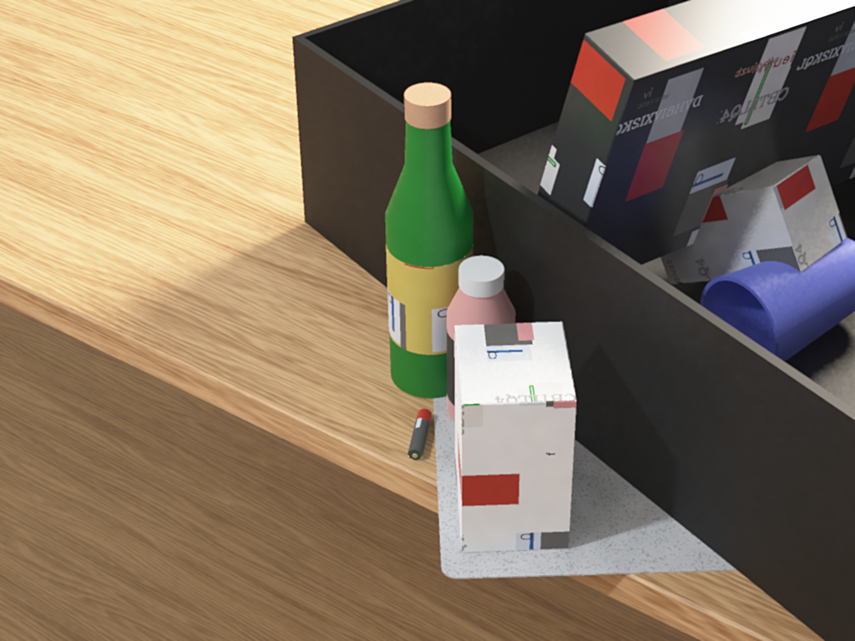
Which is nearer to the camera, would you say: the spot at pixel (48, 519) or the battery at (419, 434)? Use a full sentence.
In the depth comparison of the spot at pixel (48, 519) and the battery at (419, 434), the closer one is the battery at (419, 434).

Quick one: depth of the spot at pixel (538, 380) in inches? Use a full sentence.
Along the camera's viewing axis, the spot at pixel (538, 380) is 40.1 inches out.

How much is the distance from the box at (699, 113) to the battery at (419, 434) in inches? Use a full sentence.
As the crow flies, the box at (699, 113) to the battery at (419, 434) is 11.4 inches.

Which of the box at (699, 113) and the spot at pixel (220, 225) is the camera farther from? Use a full sentence.
Between the box at (699, 113) and the spot at pixel (220, 225), the more distant from the lens is the spot at pixel (220, 225).

